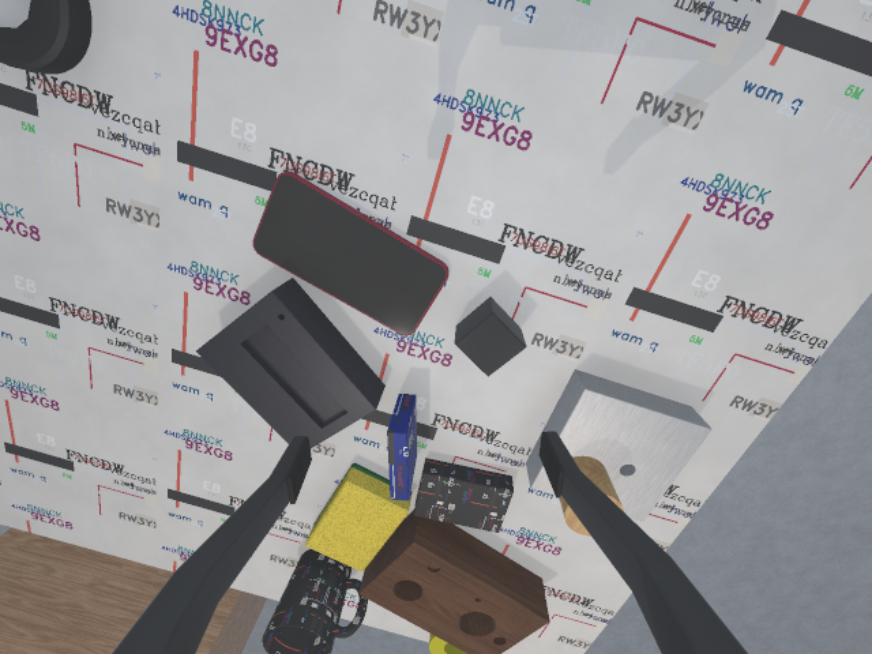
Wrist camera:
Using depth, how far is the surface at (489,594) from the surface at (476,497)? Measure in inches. 4 inches.
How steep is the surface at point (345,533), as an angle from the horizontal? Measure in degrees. 0°.
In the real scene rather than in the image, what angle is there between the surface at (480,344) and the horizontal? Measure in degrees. 0°.
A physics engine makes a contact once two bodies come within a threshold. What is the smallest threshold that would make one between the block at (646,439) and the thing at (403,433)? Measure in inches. 4 inches.
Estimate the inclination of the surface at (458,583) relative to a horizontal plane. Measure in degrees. 0°.
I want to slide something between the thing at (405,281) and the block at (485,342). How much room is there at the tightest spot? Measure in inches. 1 inch.
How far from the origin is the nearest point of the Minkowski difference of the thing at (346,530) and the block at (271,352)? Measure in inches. 2 inches.
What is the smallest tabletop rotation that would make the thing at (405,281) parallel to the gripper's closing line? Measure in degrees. 30°.
